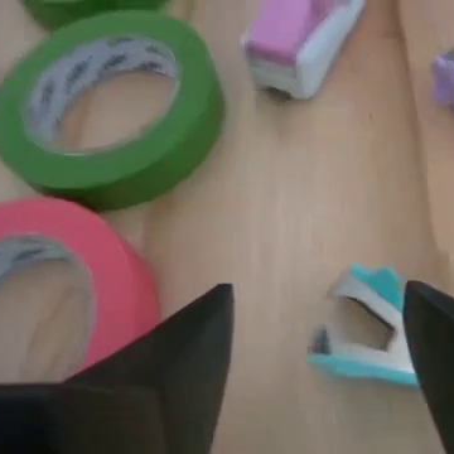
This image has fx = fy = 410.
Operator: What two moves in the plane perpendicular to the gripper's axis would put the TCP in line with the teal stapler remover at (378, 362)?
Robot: right 2.5 centimetres, down 4.4 centimetres
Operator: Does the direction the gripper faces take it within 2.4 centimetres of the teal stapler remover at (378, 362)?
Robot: nope
